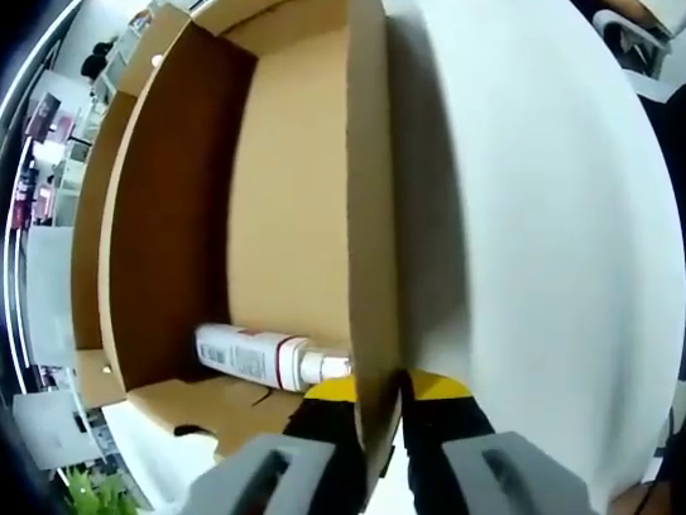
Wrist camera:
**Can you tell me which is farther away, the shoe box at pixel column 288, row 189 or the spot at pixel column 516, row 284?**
The farther one is the shoe box at pixel column 288, row 189.

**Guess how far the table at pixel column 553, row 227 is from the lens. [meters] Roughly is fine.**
About 0.12 m.

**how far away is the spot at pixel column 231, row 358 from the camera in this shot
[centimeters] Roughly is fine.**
Depth: 15 cm.

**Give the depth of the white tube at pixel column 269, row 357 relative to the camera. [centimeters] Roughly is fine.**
Approximately 14 cm.

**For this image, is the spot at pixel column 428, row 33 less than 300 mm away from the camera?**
Yes

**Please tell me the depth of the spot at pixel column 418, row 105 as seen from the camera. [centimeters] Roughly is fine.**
Estimated at 15 cm.

